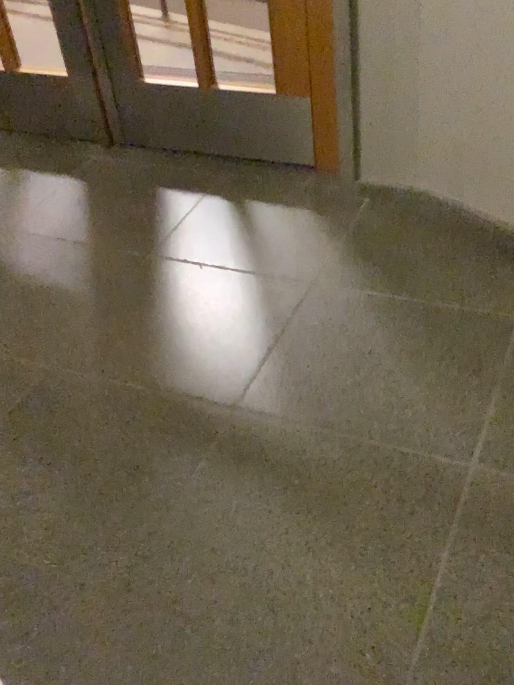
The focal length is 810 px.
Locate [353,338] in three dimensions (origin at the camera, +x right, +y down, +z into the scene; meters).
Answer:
(0.32, -0.01, 2.64)

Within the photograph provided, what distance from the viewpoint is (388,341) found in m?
2.61

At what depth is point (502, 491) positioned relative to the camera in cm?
210

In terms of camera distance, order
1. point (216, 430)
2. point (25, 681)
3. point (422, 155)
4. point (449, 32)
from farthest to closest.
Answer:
point (422, 155)
point (449, 32)
point (216, 430)
point (25, 681)

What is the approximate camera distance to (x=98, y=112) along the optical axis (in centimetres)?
385

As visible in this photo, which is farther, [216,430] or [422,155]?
[422,155]

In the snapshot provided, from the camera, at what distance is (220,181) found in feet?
11.7

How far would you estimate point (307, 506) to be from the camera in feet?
7.01

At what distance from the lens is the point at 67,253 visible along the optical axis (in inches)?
127

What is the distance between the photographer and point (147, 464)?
2.32 metres

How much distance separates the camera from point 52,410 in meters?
2.54

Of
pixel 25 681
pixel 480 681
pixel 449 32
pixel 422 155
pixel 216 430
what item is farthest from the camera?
pixel 422 155

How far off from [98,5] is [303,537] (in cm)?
256

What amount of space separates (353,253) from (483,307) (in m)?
0.56

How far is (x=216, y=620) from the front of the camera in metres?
1.90

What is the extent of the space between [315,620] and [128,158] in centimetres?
258

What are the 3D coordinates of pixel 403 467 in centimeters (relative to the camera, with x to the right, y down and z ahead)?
(40, 34, 220)

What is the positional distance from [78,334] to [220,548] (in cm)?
108

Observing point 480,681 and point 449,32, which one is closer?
point 480,681

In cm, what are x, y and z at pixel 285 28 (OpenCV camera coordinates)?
(11, -124, 322)

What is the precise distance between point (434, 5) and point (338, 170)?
77 centimetres

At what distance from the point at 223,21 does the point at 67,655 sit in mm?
4107

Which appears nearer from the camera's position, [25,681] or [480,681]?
[480,681]
